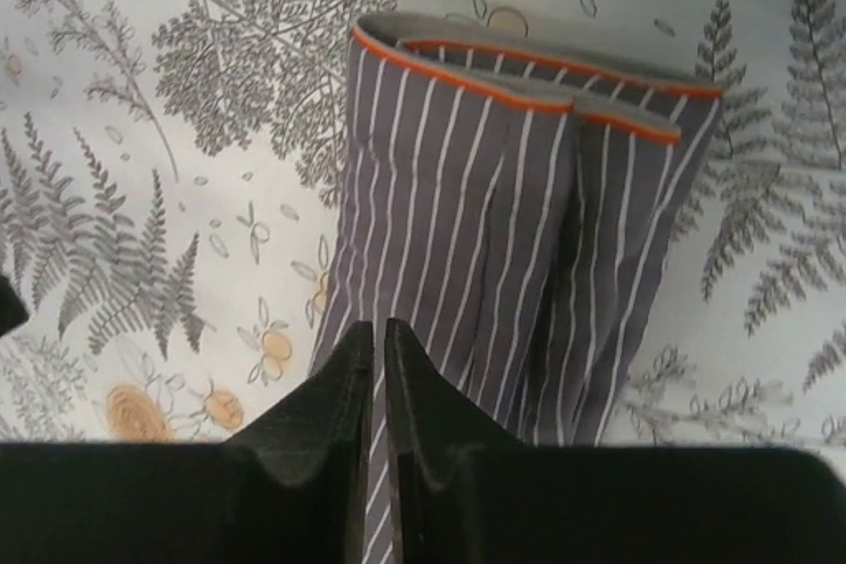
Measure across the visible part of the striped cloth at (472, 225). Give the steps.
Real size ≈ 8.2 cm
Endpoints: (342, 194), (660, 271)
Size in the image = √((660 − 342)² + (271 − 194)²) = 327 px
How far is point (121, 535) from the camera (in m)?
0.03
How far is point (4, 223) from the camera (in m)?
0.29
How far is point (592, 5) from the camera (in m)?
0.15
